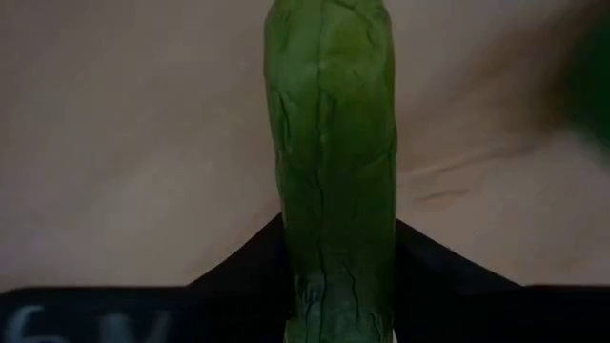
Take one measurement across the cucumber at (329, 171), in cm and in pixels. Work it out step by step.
True size ~ 3.0 cm
Edge pixels: (275, 173), (395, 169)
Size in the image = sqrt((395 - 275)**2 + (173 - 169)**2) = 120 px
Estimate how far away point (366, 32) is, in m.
0.066
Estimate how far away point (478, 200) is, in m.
0.167
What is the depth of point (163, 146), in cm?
13.4
